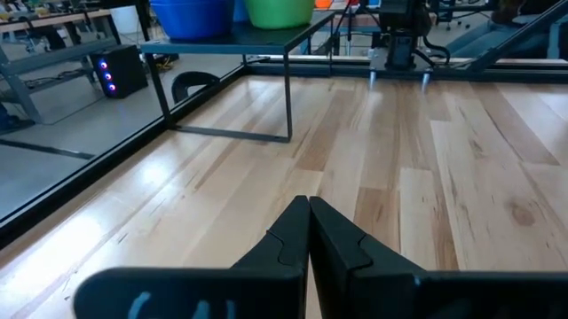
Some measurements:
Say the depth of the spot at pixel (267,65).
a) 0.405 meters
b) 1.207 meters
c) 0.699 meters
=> c) 0.699 meters
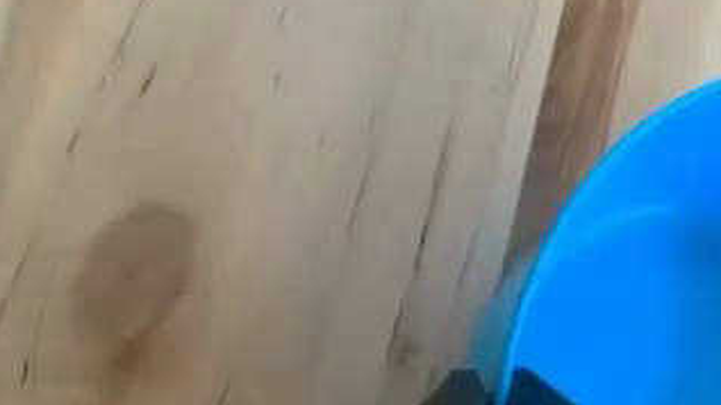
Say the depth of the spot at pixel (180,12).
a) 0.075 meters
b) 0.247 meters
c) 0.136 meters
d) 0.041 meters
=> c) 0.136 meters
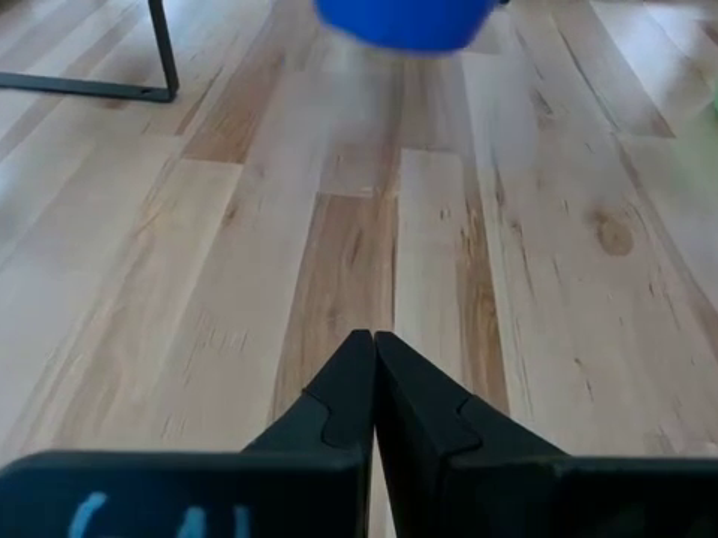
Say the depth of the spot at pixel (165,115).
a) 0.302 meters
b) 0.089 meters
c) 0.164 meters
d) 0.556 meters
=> a) 0.302 meters
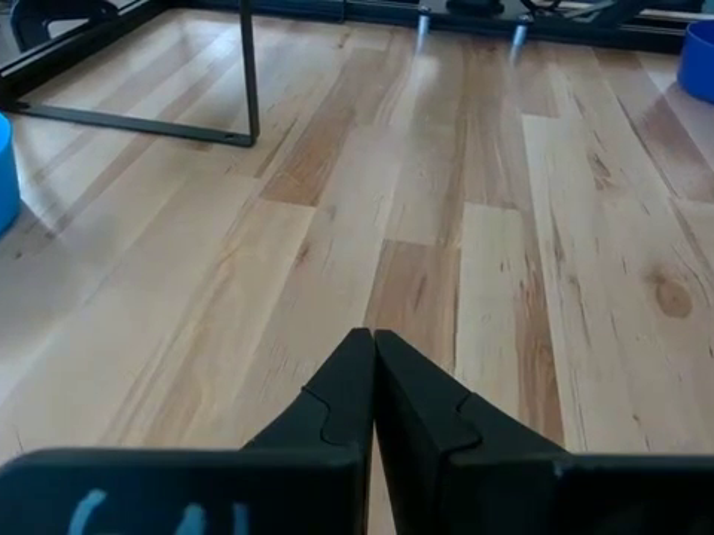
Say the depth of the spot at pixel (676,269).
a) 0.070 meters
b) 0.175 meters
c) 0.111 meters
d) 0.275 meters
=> d) 0.275 meters
